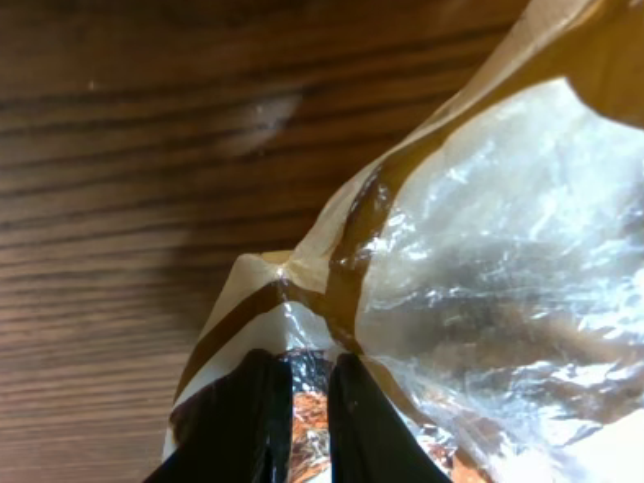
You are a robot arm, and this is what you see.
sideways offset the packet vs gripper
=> 4.2 cm to the right
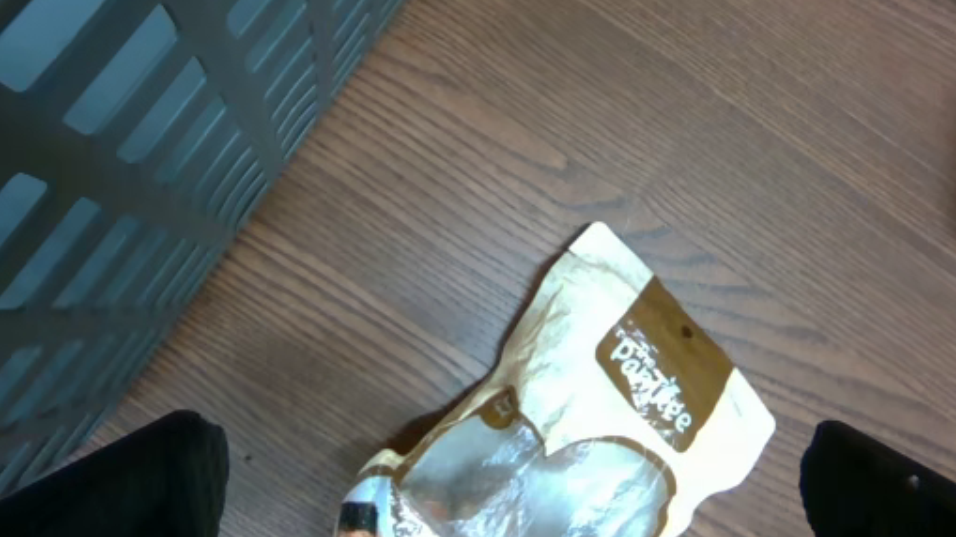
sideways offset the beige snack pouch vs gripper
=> 5.0 cm to the right
